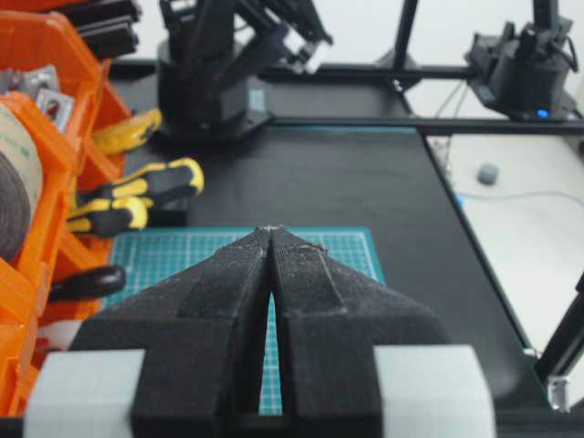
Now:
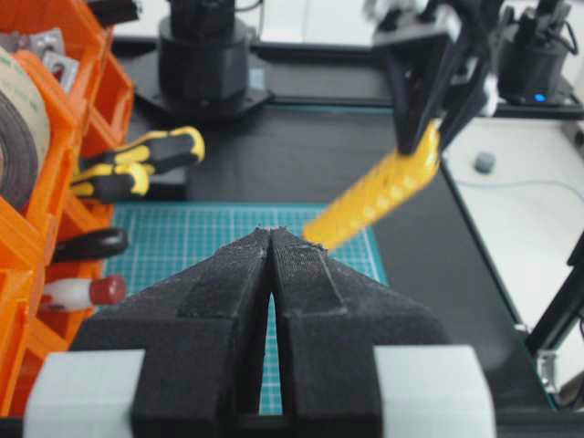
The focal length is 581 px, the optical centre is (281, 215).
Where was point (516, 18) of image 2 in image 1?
[517, 34]
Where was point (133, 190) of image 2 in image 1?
[131, 225]
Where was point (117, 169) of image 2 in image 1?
[114, 203]
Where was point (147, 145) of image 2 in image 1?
[145, 178]
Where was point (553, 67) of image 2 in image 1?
[555, 82]
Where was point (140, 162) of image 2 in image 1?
[139, 196]
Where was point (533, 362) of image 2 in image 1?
[543, 387]
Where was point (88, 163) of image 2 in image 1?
[85, 198]
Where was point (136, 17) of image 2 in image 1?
[132, 50]
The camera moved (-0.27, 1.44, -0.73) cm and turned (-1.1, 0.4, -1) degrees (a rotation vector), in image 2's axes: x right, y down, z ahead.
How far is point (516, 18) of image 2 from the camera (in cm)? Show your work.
Same point in image 1: (517, 34)
Lens distortion: small
With the camera's turn undone = (517, 34) rotated by (1.1, -0.4, 1) degrees = (517, 26)
Disparity in y = 26 - 18 = 8 px, too small to triangulate
Depth: about 86.3 cm
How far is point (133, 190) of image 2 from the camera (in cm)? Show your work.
Same point in image 1: (131, 225)
Lens distortion: small
With the camera's turn undone = (131, 225) rotated by (1.1, -0.4, 1) degrees = (127, 211)
Disparity in y = 211 - 190 = 21 px
Pixels from centre = 211 - 215 = -4 px
Depth = (focal length * move down - pixels from centre * move ahead) / disparity = (581 * 1.44 - (-4) * (-0.73)) / 21 = (836.64 - 2.92) / 21 = 833.72 / 21 = 39.7 cm
